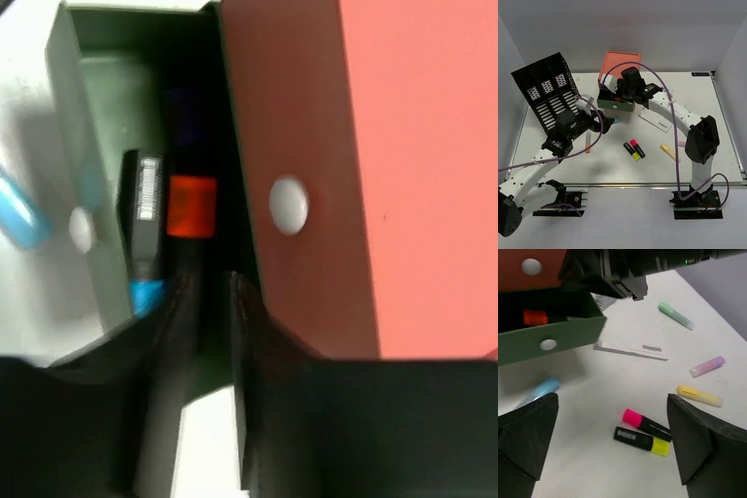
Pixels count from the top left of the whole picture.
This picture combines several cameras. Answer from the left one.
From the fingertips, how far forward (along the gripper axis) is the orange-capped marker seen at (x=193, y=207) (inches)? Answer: Along the gripper's pointing direction, the orange-capped marker seen at (x=193, y=207) lies ahead of the fingertips by 3.3 in.
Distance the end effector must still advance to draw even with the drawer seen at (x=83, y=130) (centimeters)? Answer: In the pointing direction, the distance still to close between the jaws and the drawer seen at (x=83, y=130) is 7.1 cm.
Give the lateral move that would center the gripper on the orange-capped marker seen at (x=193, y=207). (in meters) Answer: The lateral shift required before the jaws line up with the orange-capped marker seen at (x=193, y=207) is 0.015 m to the left.
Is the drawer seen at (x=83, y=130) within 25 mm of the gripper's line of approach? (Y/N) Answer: N
